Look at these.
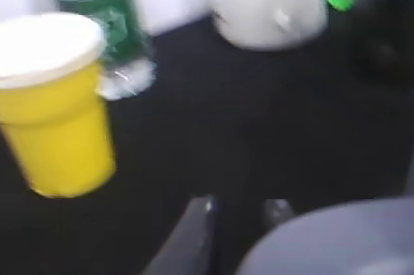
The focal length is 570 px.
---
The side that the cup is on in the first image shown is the left.
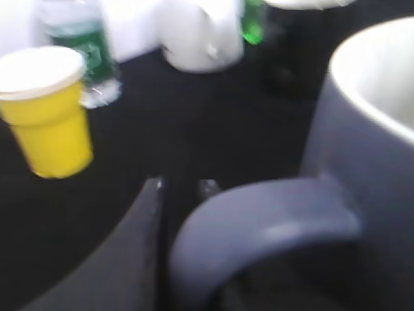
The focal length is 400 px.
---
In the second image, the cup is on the left.
